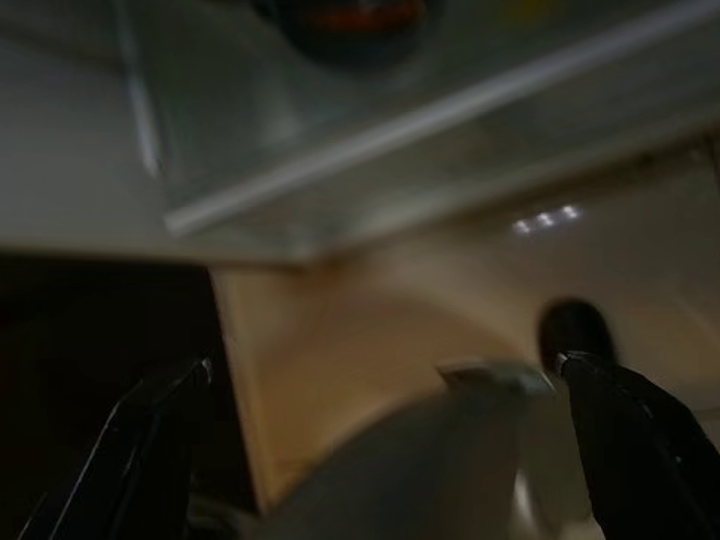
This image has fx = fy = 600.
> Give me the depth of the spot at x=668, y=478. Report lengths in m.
0.078
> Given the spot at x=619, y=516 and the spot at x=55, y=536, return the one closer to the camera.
spot at x=55, y=536
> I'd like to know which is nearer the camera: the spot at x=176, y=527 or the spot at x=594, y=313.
spot at x=176, y=527
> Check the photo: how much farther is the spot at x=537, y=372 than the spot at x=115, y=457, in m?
0.251
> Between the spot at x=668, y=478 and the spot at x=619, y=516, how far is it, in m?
0.016
